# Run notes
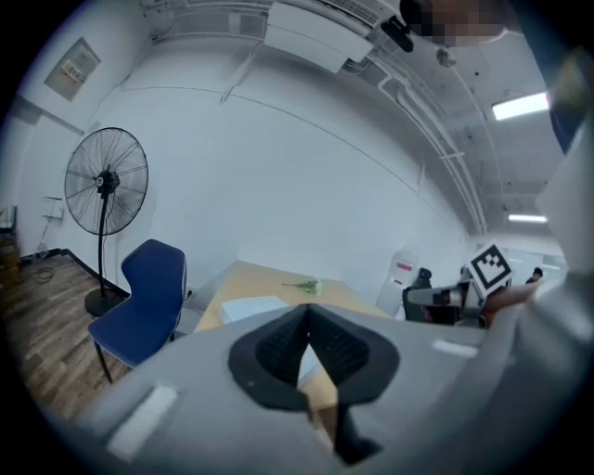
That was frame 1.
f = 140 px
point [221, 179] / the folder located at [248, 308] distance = 105.3 cm.
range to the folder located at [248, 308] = 46.4 cm.
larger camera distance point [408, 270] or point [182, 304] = Point [408, 270].
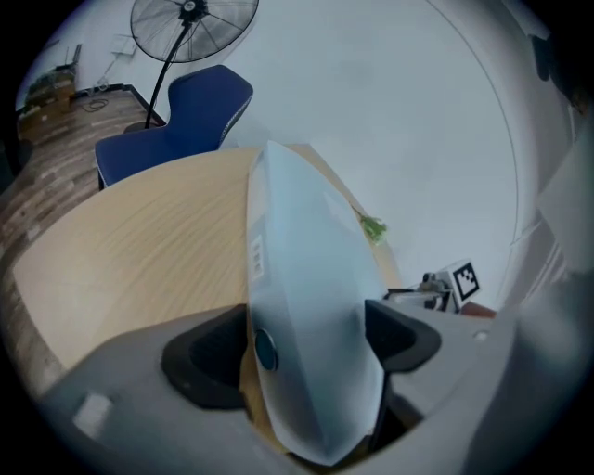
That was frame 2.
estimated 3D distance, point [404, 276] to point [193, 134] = 197.1 cm.
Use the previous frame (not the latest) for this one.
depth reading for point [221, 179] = 103.6 cm.
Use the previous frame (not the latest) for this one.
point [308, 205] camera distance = 127.6 cm.
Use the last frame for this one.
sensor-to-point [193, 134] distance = 44.4 cm.
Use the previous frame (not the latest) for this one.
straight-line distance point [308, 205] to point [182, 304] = 121.5 cm.
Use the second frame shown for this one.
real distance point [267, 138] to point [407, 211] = 112.1 cm.
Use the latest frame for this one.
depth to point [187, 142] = 46.4 cm.
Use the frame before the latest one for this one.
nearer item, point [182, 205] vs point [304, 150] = Point [182, 205].
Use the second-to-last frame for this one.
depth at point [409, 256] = 150.1 cm.
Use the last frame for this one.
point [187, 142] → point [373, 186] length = 108.3 cm.
